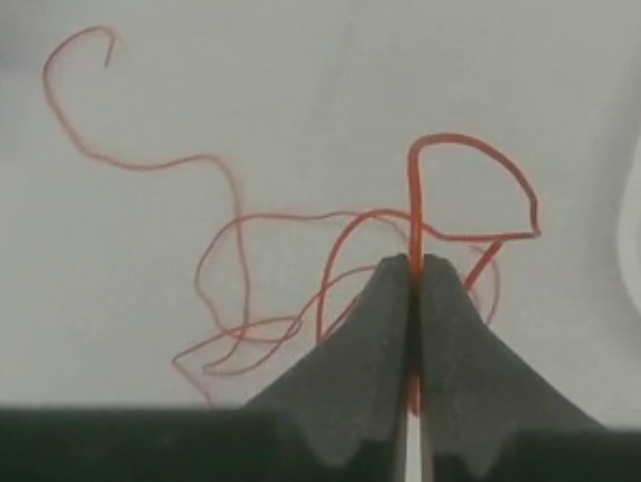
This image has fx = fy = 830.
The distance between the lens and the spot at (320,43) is 61 centimeters.
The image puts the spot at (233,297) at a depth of 57 centimeters.
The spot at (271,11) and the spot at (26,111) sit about 20 centimeters from each other.
